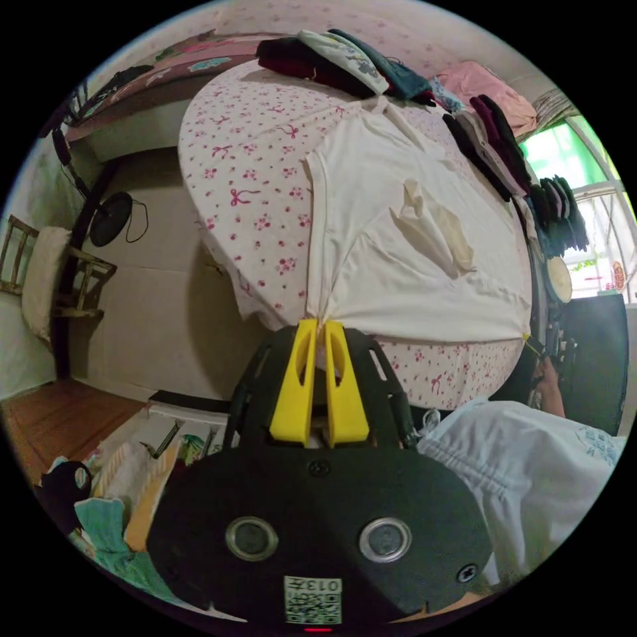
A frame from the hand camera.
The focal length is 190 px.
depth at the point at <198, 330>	0.722 m
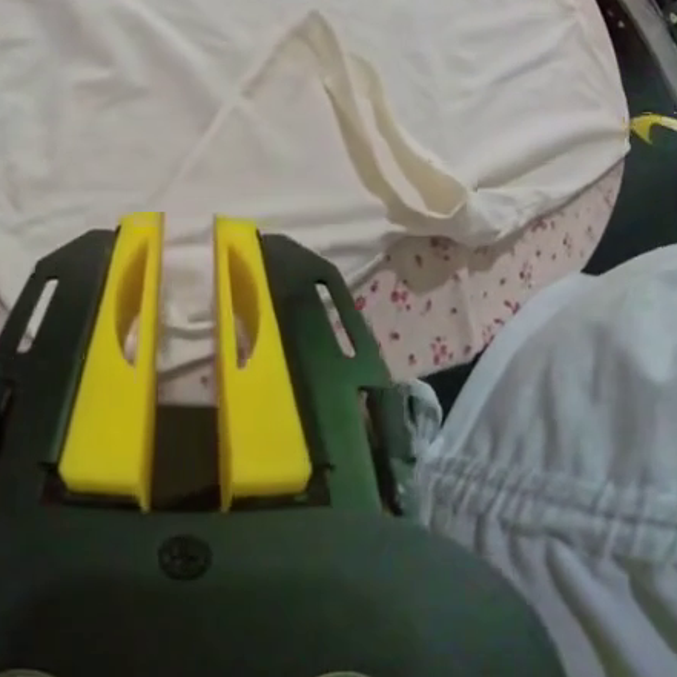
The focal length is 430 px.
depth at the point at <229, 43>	0.192 m
